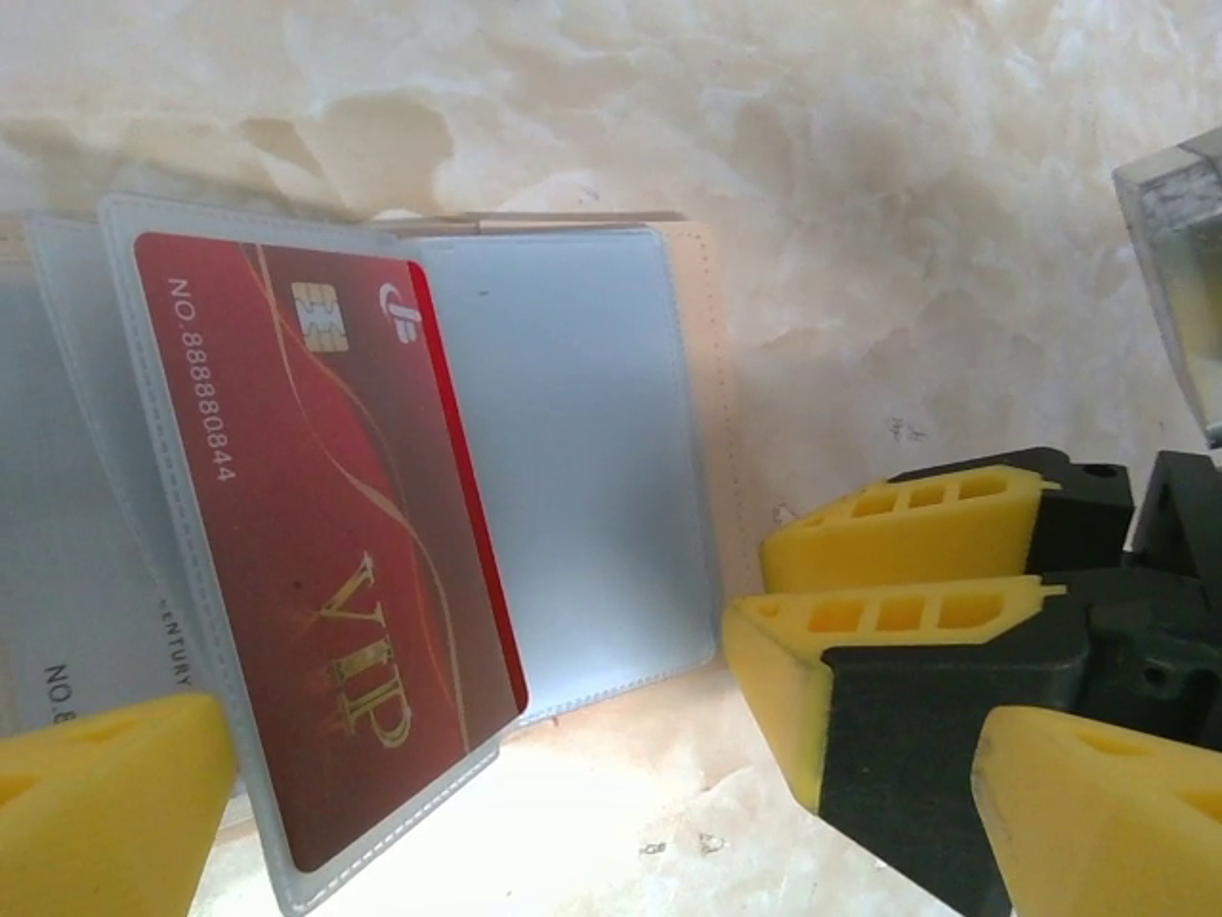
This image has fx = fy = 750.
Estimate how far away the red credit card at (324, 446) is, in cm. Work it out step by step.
True size ≈ 8.5 cm
Opposite edges: (275, 247), (411, 798)
Apparent size = sqrt((411 - 275)^2 + (798 - 247)^2) = 568 px
Depth = focal length * true size / apparent size = 750 * 8.5 / 568 = 11.2 cm
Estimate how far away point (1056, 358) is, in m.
0.259
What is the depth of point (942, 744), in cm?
11.8
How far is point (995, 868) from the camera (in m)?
0.123
